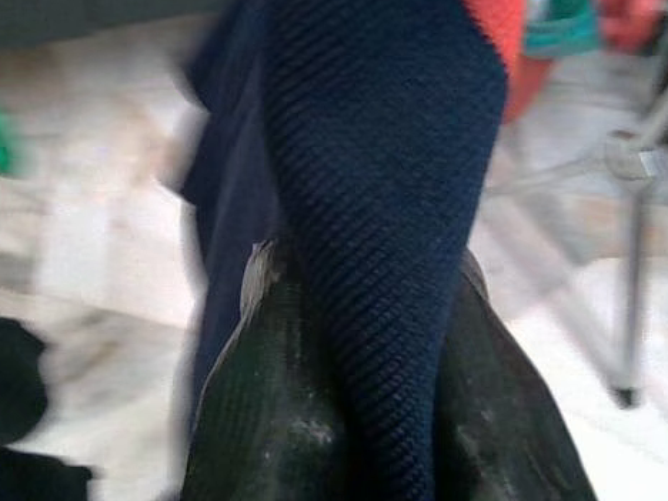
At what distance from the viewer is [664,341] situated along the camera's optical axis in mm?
927

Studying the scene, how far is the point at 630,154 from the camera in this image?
0.71m

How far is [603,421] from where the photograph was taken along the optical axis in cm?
84.4

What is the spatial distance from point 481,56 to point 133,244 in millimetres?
928

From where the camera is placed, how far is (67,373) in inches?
31.61

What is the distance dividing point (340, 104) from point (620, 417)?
0.93 m

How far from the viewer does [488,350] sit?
63 millimetres

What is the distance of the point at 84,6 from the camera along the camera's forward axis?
2.780 feet

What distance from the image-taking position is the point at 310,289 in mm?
61

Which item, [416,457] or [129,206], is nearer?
[416,457]

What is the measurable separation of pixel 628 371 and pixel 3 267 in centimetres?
94.2

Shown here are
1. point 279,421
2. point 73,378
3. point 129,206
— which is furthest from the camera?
point 129,206

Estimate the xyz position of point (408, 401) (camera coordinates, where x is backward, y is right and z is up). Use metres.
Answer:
(-0.057, 0.007, -0.015)

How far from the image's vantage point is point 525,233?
1.02 metres

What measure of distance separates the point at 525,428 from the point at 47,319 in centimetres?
90.0

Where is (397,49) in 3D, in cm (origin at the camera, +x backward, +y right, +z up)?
(-5.6, 0.6, 2.0)

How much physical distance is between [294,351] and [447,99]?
0.03 meters

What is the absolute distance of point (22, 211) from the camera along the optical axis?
93.2 centimetres

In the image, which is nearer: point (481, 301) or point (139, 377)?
point (481, 301)

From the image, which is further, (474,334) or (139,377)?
(139,377)

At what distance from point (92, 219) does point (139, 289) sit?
0.16m

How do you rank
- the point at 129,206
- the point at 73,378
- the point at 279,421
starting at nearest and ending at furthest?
the point at 279,421, the point at 73,378, the point at 129,206

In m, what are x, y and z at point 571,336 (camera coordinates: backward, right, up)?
(-0.909, 0.369, -0.132)
